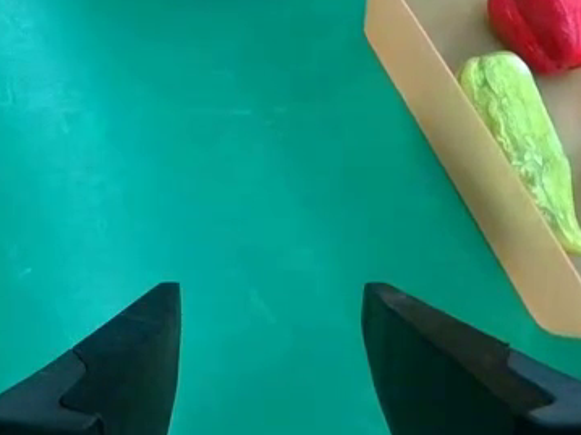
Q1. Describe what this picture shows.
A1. Two dark gripper fingers are held over a green surface, with a tan box at the upper right holding a long green vegetable and a red item that looks like a pepper.

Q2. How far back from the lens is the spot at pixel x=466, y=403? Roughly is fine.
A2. It's 8 centimeters away.

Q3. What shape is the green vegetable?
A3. Long, with a rounded end

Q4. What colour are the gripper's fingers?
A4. The gripper's fingers are black.

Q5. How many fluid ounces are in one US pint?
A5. There are 16 US fluid ounces in one US pint.

